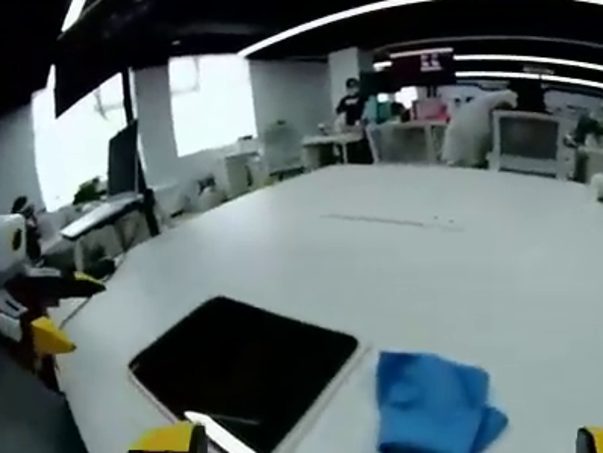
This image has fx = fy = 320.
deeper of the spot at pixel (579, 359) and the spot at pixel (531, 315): The spot at pixel (531, 315)
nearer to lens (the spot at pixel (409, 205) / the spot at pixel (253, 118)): The spot at pixel (409, 205)
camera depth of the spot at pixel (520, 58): 168.3 inches
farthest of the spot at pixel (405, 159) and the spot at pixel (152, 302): The spot at pixel (405, 159)
